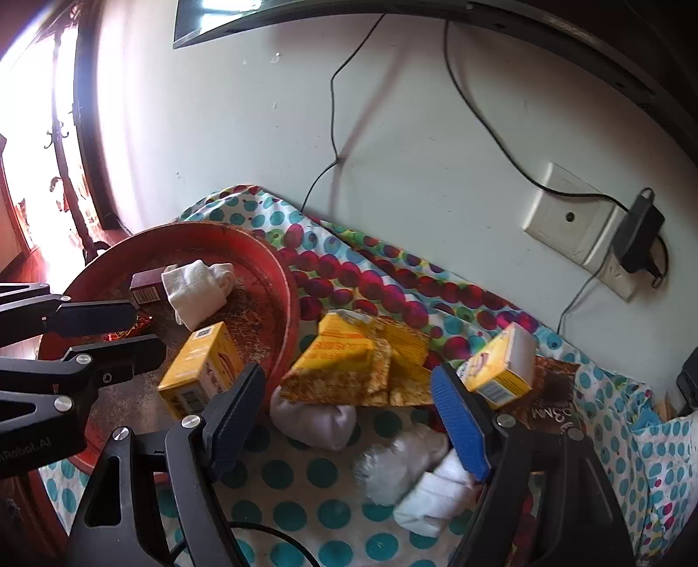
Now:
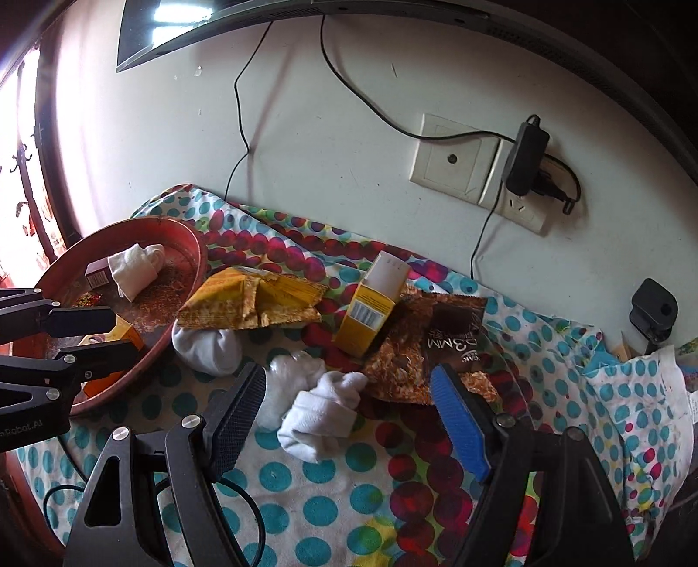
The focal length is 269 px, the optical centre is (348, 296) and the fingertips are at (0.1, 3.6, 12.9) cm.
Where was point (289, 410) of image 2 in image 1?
[413, 491]
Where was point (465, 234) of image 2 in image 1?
[562, 291]
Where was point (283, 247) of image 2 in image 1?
[380, 284]
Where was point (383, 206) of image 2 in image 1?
[488, 250]
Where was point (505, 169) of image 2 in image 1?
[615, 238]
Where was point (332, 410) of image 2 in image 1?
[464, 494]
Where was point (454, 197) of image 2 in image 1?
[562, 255]
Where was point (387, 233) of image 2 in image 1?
[484, 277]
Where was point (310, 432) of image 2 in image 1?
[442, 516]
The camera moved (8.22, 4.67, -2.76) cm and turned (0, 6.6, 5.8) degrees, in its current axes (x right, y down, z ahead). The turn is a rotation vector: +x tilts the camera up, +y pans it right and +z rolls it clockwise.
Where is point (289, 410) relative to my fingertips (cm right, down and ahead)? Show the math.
Match in image 1: (413, 491)
Lens distortion: too large to triangulate
Depth ~ 17.2 cm
Right of the camera ~ -4.1 cm
Down from the camera ~ 7.9 cm
From the fingertips = (right, down, depth) - fingertips = (-4.1, 7.9, 17.2) - (0.1, 3.6, 12.9) = (-4.2, 4.3, 4.3) cm
Between the fingers? no
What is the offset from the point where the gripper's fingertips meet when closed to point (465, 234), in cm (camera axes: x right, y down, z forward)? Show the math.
Match in image 1: (562, 291)
Lens distortion: too large to triangulate
Depth ~ 30.7 cm
Right of the camera ~ 14.6 cm
Down from the camera ~ -7.7 cm
From the fingertips = (right, down, depth) - fingertips = (14.6, -7.7, 30.7) - (0.1, 3.6, 12.9) = (14.5, -11.3, 17.8) cm
Between the fingers? no
